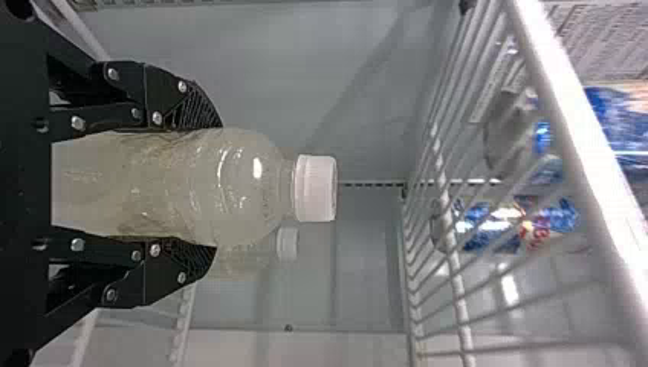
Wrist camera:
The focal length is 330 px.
Query: Scanning the image right to left, which of the white cap at pixel (315, 168) or the bottle at pixel (204, 187) would the arm reach last?
Result: the bottle
Query: Would moving the white cap at pixel (315, 168) leftward in the camera view bring it horizontally closer to the bottle at pixel (204, 187)?
Result: yes
